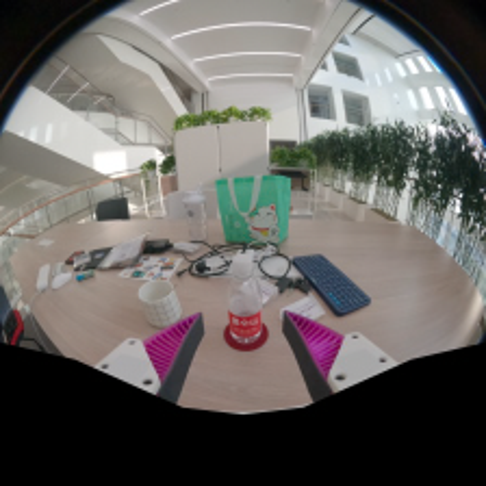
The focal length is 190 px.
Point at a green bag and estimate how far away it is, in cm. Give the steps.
Position in the image: (257, 209)
Edge pixels: (252, 178), (252, 239)
Span in pixels = 239 - 178 = 61 px
True span ~ 22.1 cm
Depth = focal length * true span / span in pixels = 190 * 22.1 / 61 = 68.8 cm
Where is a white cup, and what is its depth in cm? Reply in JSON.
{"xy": [163, 307], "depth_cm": 34.3}
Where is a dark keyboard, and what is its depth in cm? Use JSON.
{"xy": [343, 296], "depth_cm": 41.6}
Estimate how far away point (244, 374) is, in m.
0.266
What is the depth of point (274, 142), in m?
6.382
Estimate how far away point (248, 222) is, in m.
0.689
